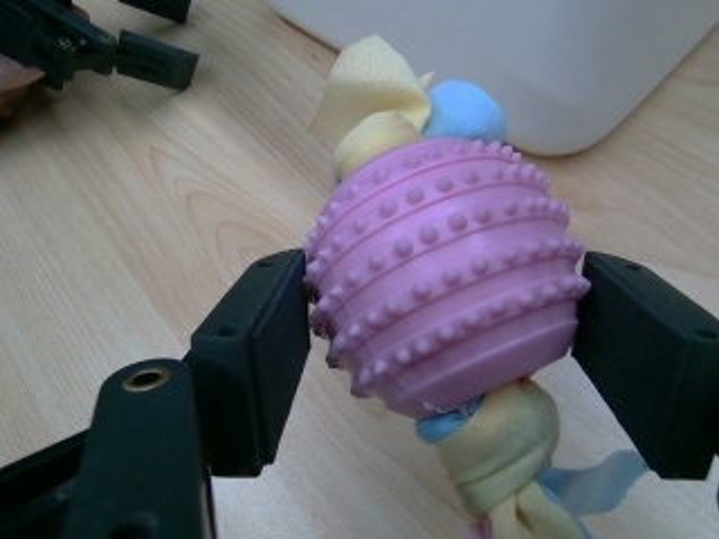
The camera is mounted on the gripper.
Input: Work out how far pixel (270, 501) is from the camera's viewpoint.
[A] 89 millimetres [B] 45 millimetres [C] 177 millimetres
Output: C
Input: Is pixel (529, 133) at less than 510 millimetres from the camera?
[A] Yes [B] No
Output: A
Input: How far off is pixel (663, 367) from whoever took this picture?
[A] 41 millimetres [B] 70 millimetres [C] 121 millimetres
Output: B
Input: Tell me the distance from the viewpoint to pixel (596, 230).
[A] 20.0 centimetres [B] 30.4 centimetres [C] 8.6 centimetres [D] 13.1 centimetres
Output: A
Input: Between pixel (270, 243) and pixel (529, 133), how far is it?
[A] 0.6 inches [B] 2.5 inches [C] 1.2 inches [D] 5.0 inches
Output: D
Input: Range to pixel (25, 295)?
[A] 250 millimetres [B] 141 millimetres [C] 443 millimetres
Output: A
